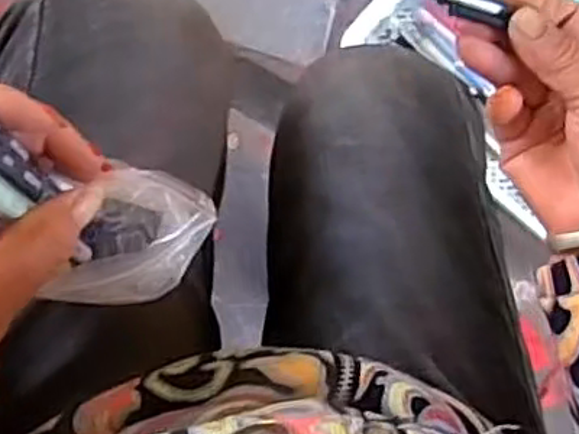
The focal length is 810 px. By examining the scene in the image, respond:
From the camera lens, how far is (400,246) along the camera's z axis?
0.439 metres

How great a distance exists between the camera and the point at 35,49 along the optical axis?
409 mm

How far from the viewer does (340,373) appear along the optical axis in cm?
36.2

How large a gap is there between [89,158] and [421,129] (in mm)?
207

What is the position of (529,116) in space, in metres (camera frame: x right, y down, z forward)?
(0.113, -0.048, 0.378)

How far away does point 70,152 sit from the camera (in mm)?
305

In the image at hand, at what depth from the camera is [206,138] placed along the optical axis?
42.9cm

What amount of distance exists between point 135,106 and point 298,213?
12.5 centimetres

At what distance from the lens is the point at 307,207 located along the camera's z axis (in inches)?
18.53

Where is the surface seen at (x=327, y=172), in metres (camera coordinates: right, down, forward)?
(0.022, -0.025, 0.458)

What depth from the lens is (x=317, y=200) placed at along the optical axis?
1.523 ft

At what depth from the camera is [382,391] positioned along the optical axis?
36.4 cm

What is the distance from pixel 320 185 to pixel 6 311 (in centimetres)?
21.5

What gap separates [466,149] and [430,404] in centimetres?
16.4

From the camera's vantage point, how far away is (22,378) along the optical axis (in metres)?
0.377

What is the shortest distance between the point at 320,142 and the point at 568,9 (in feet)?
0.504

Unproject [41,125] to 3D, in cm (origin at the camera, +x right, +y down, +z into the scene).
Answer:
(-8.9, -3.3, 29.2)
